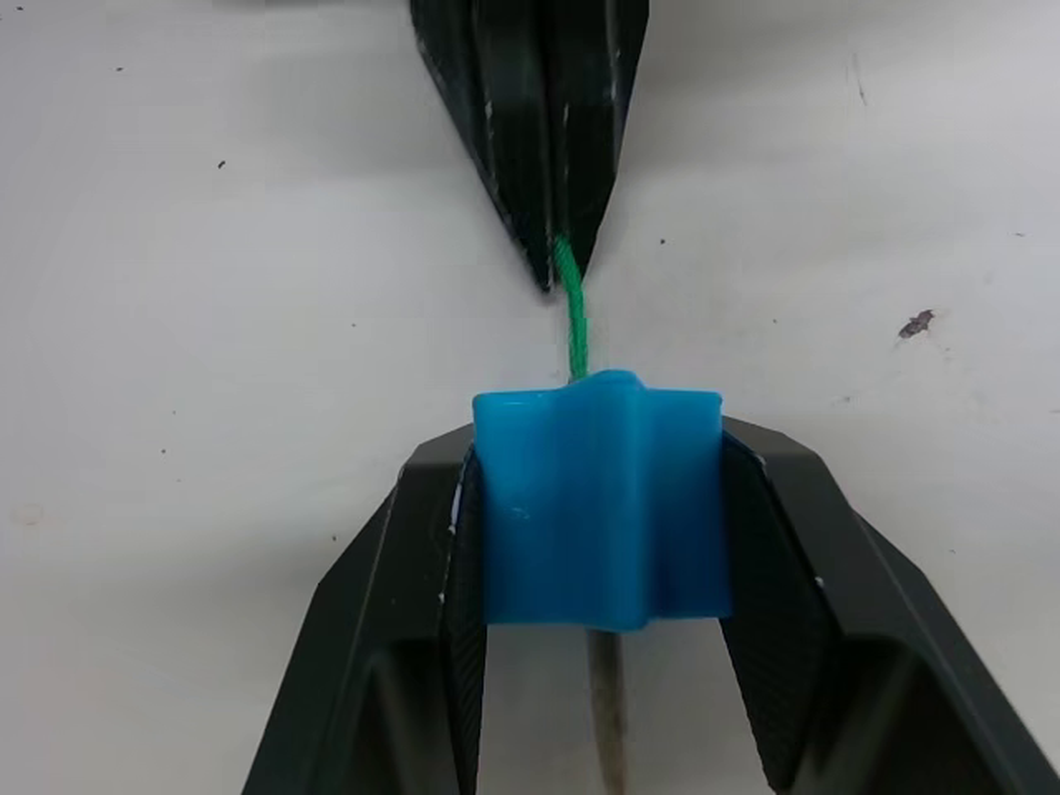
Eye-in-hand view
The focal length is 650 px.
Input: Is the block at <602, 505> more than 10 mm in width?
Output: yes
